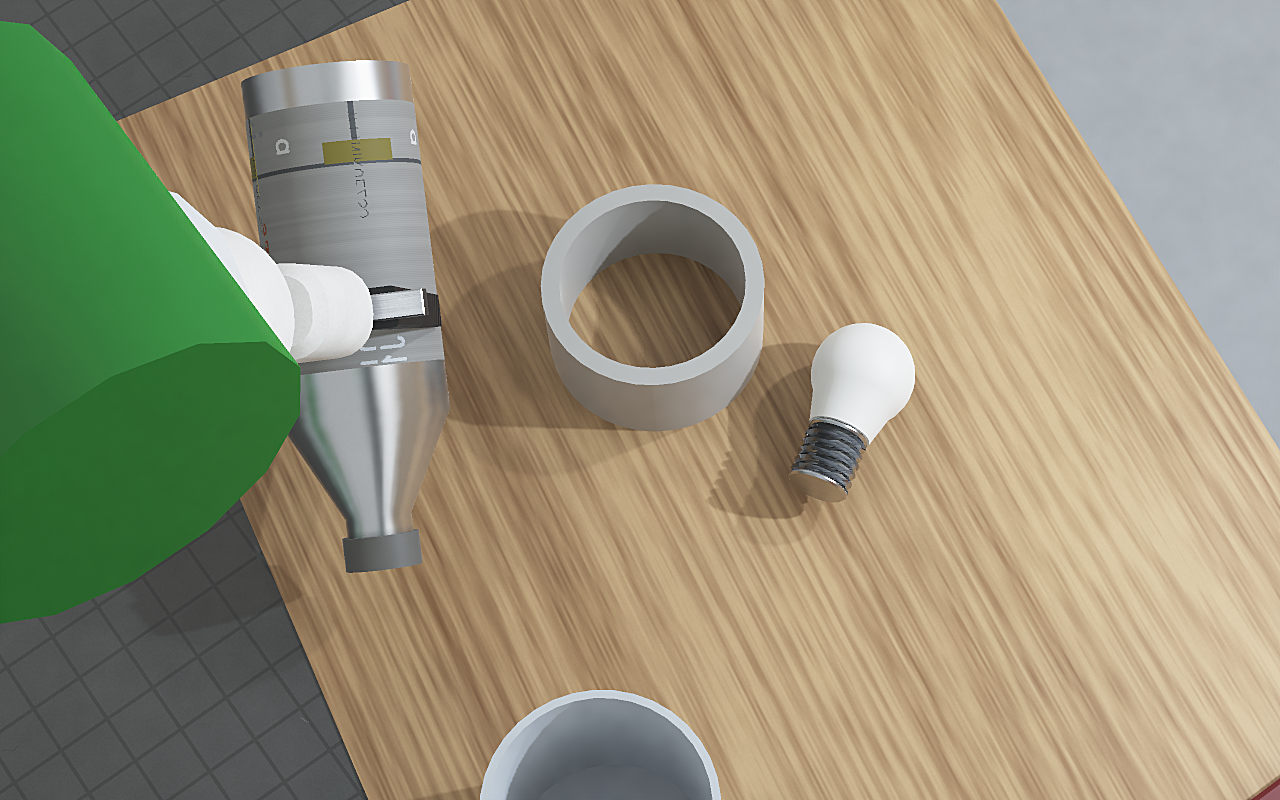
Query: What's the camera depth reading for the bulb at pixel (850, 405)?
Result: 37.2 inches.
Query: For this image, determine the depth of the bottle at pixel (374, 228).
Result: 35.0 inches.
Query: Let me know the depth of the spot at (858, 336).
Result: 37.5 inches.
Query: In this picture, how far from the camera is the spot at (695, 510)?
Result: 38.1 inches.
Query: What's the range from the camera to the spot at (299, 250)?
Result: 35.0 inches.
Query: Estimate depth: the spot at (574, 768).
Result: 36.1 inches.
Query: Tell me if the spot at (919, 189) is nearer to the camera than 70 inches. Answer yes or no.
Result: Yes.
